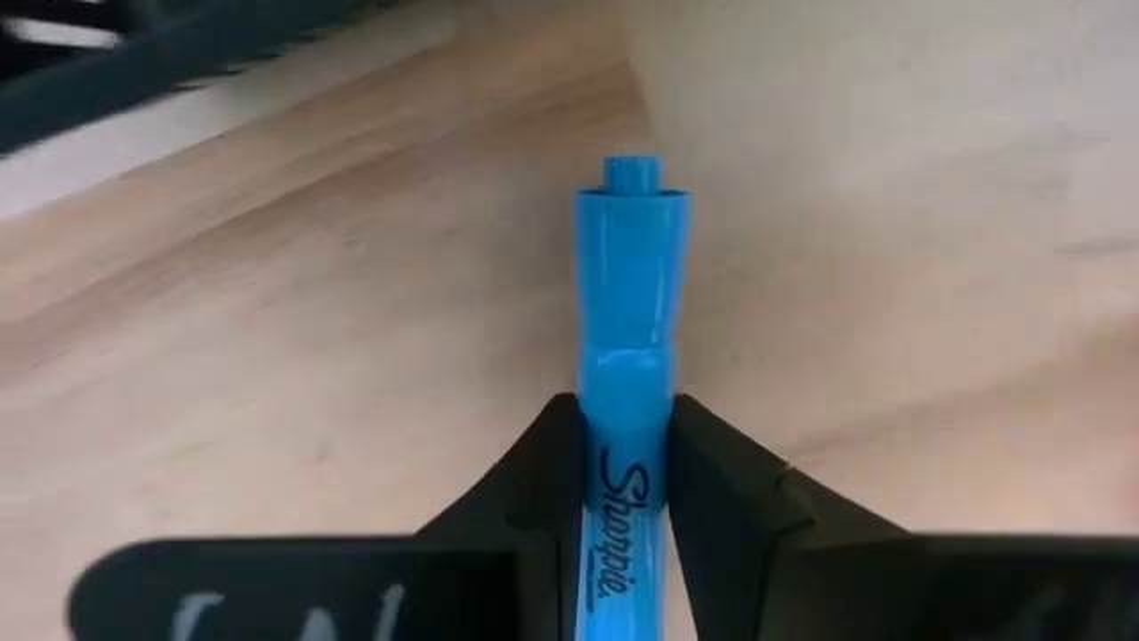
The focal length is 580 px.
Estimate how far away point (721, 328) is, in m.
0.115
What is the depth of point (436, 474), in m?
0.126
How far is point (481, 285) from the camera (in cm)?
11.3
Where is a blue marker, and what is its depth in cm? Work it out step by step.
Location: (627, 292)
Opposite edges: (578, 398), (670, 399)
Size in pixels = √((670 - 578)² + (399 - 398)²) = 92 px
Real size ≈ 1.5 cm
Depth = focal length · real size / size in pixels = 580 · 1.5 / 92 = 9.5 cm
